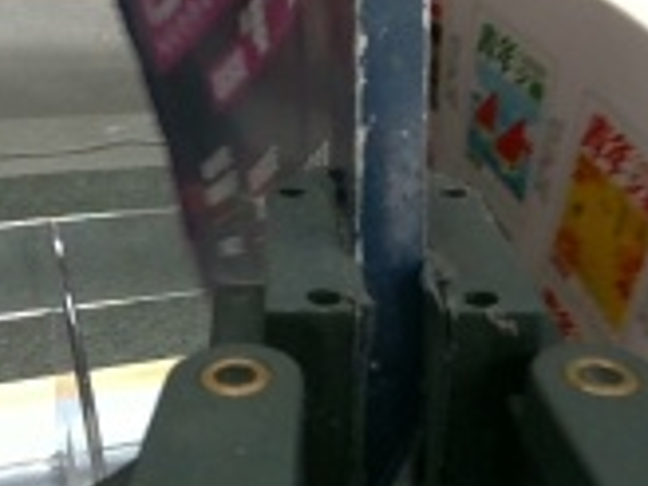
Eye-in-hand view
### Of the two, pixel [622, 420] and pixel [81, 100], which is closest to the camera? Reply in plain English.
Pixel [622, 420] is closer to the camera.

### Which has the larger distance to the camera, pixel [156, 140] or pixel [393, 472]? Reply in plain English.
Pixel [156, 140], I'd say.

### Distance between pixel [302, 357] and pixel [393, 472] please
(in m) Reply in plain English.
I'd say 0.019 m.

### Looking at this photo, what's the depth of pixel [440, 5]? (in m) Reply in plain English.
Around 0.165 m.

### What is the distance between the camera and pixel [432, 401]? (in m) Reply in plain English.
Approximately 0.086 m.

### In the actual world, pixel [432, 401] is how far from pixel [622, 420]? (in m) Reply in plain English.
roughly 0.022 m

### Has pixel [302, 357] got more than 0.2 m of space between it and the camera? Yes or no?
No

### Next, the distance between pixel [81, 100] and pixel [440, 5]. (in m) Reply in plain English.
1.736 m or so.

